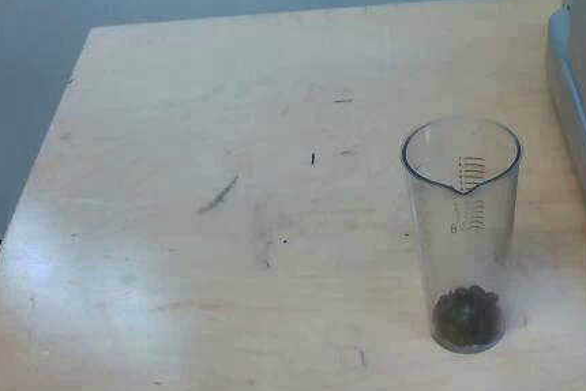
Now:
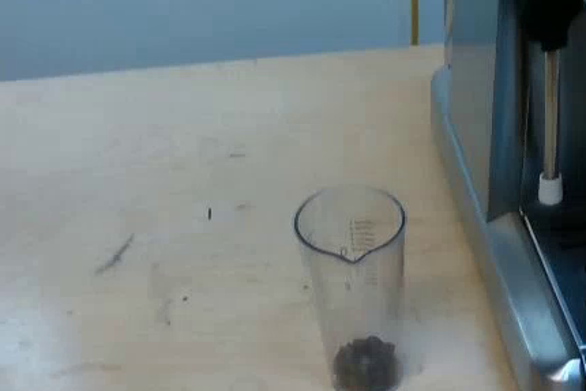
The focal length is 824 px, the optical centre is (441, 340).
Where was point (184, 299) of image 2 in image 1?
[284, 241]
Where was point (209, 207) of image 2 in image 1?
[312, 152]
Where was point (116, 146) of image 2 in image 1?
[223, 90]
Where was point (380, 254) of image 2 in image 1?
[492, 188]
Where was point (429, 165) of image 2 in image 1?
[541, 115]
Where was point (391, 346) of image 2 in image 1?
[495, 297]
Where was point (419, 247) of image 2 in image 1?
[527, 198]
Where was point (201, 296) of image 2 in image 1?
[301, 239]
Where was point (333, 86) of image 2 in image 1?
[443, 34]
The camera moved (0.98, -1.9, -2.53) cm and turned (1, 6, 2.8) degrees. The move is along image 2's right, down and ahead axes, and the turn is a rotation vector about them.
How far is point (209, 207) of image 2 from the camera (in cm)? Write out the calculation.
In image 1: (312, 152)
Lens distortion: small
Corrected for the turn = (312, 152) rotated by (-1, -6, -2.8) degrees = (214, 172)
Parallax in y = 172 − 207 = -35 px
Pixels from centre = 172 − 340 = -168 px
Depth = (focal length × move down − pixels from centre × move ahead) ÷ parallax = (824 × (-1.9) − (-168) × (-2.53)) ÷ (-35) = (-1565.6 − 425.04) ÷ (-35) = -1990.64 ÷ (-35) = 56.9 cm
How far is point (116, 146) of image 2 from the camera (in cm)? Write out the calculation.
In image 1: (223, 90)
Lens distortion: small
Corrected for the turn = (223, 90) rotated by (-1, -6, -2.8) degrees = (117, 111)
Parallax in y = 111 − 146 = -35 px
Pixels from centre = 111 − 340 = -229 px
Depth = (focal length × move down − pixels from centre × move ahead) ÷ parallax = (824 × (-1.9) − (-229) × (-2.53)) ÷ (-35) = (-1565.6 − 579.37) ÷ (-35) = -2144.97 ÷ (-35) = 61.3 cm
